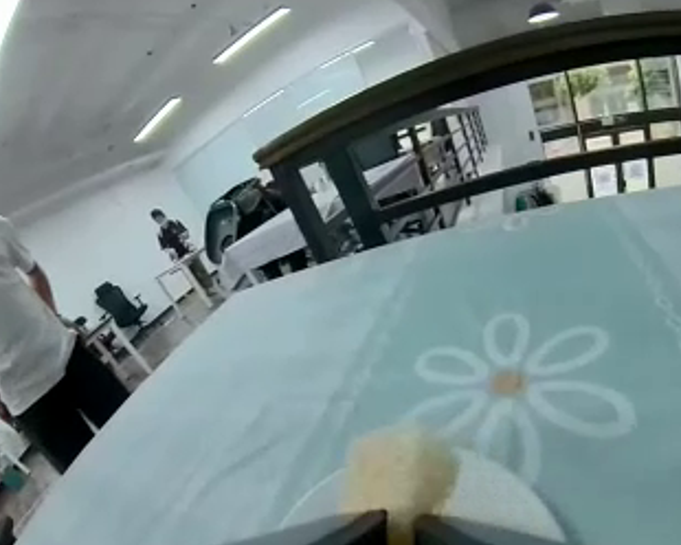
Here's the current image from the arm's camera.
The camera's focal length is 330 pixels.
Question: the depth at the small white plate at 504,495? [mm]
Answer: 118

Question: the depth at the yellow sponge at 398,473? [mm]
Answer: 100

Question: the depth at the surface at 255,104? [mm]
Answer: 5184

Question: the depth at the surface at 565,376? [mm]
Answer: 169

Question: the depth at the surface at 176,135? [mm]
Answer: 5768

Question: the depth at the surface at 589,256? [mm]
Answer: 276

